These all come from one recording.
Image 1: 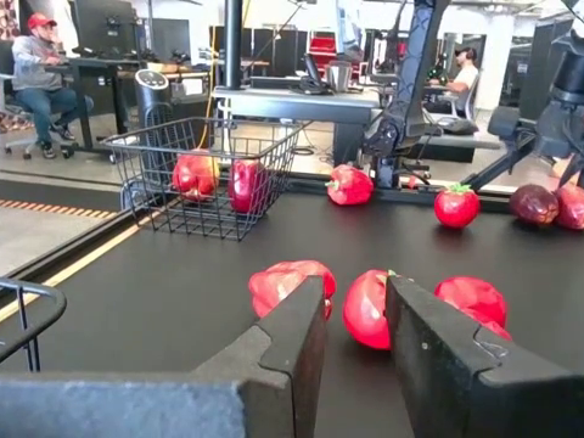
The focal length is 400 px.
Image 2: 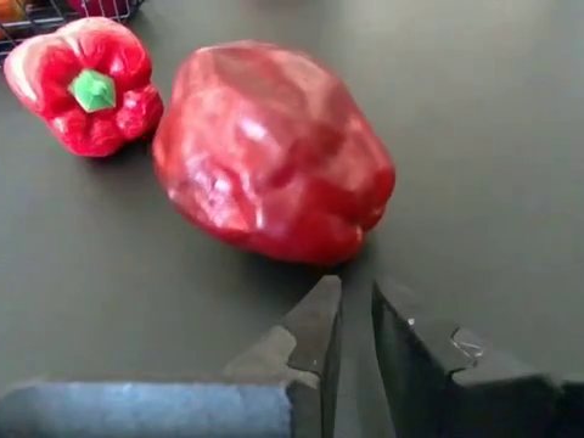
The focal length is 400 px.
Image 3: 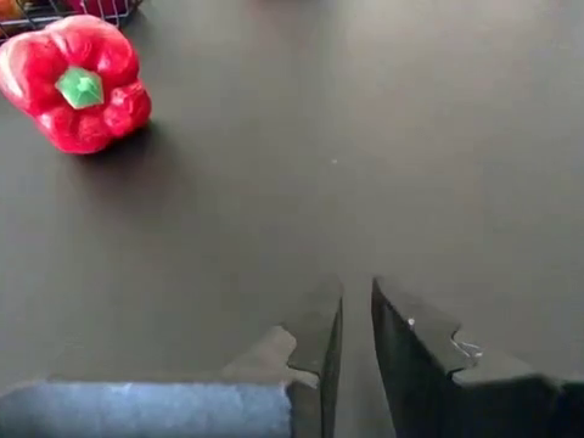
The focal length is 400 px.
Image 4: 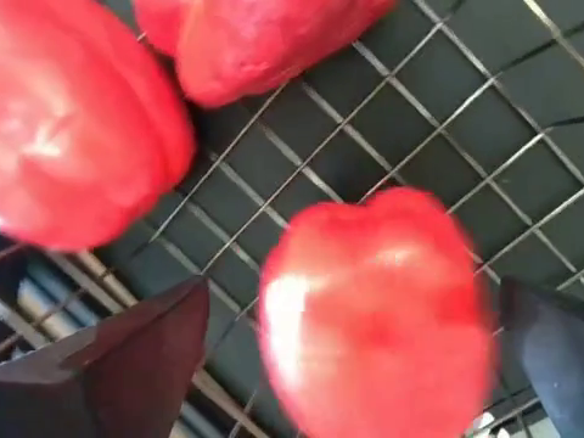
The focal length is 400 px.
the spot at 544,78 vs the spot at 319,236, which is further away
spot at 544,78
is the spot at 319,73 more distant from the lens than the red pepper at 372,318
Yes
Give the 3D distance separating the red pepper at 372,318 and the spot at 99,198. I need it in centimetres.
9
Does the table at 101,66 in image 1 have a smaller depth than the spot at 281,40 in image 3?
No
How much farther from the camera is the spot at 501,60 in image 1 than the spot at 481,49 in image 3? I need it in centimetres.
363
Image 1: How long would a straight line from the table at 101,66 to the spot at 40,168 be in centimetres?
119
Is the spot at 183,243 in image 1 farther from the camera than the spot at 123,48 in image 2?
Yes
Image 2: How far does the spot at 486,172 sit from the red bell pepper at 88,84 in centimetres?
19
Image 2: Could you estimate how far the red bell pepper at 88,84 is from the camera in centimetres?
18
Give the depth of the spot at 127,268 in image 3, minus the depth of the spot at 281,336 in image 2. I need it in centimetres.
10
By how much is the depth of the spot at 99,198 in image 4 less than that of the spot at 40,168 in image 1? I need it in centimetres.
388
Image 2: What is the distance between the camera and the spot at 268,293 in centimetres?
15
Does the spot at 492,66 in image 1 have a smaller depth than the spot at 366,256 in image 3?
No
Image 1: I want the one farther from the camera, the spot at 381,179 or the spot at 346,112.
spot at 346,112
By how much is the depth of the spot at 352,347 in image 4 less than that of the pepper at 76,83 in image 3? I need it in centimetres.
8
